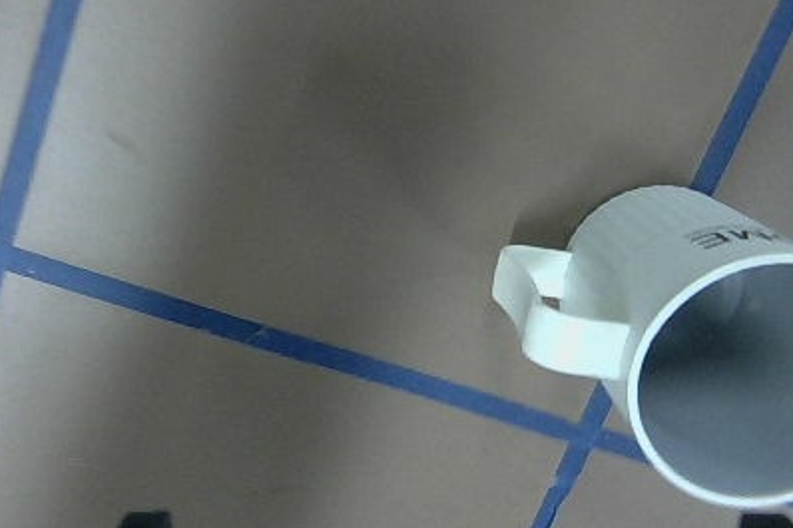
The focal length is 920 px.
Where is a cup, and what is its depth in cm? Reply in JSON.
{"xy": [750, 355], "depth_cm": 35.8}
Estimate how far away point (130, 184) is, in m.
0.363
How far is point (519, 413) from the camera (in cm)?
40.4
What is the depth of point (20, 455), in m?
0.387
